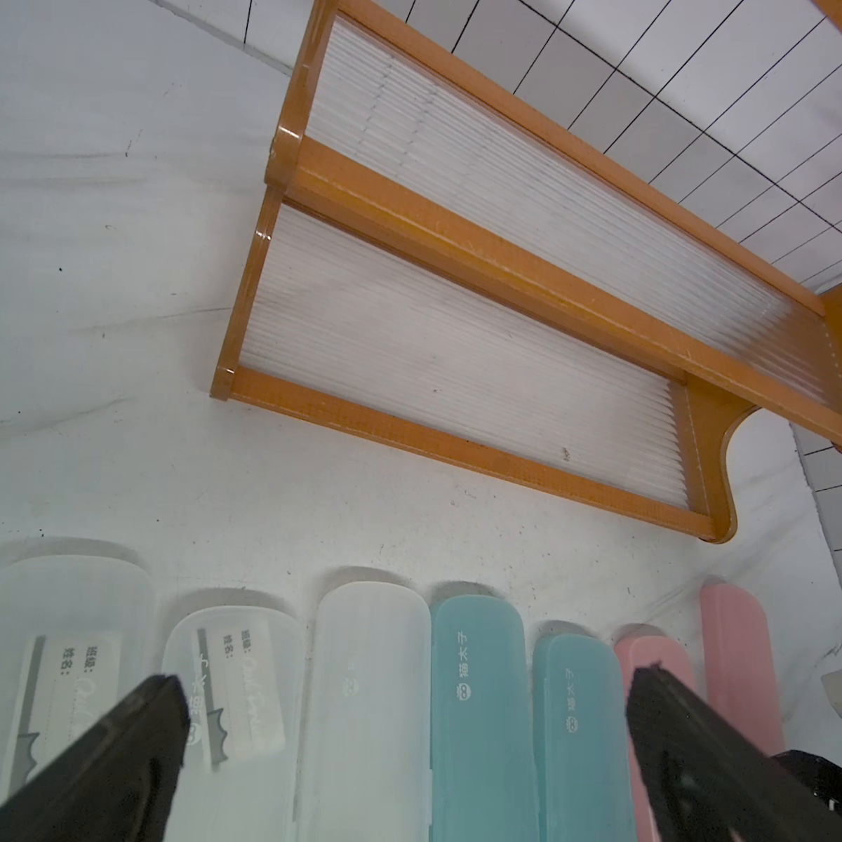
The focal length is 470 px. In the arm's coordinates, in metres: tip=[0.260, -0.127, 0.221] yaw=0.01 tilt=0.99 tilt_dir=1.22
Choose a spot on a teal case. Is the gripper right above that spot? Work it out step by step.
Teal case: at (485, 787)
Where the gripper would land: (216, 665)
Offset right in the picture ≈ 0.170 m
Offset up in the picture ≈ -0.068 m
Picture right, in the arm's axes = (cos(yaw), sin(yaw)) = (cos(0.01), sin(0.01)) = (1.000, 0.010)
Picture up, in the arm's axes = (-sin(yaw), cos(yaw)) = (-0.010, 1.000)
Move = offset right × picture right + offset up × picture up = 0.170 × (1.000, 0.010) + (-0.068) × (-0.010, 1.000) = (0.171, -0.066) m
Target = tip + move = (0.260, -0.127) + (0.171, -0.066) = (0.431, -0.193) m
Length of the move = √(0.171² + (-0.066)²) = 0.183 m
Lined up (within 0.02 m)? 0.183 ≥ 0.02, so no
